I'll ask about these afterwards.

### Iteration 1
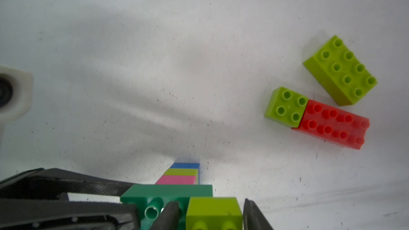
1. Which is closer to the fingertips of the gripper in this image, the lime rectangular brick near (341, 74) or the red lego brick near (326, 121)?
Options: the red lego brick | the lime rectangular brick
the red lego brick

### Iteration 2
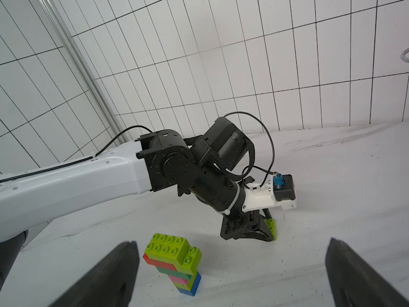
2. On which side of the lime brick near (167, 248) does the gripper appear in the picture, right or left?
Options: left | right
right
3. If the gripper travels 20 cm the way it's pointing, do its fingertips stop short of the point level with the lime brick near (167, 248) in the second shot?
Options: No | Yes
No
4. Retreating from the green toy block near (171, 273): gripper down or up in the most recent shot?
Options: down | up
up
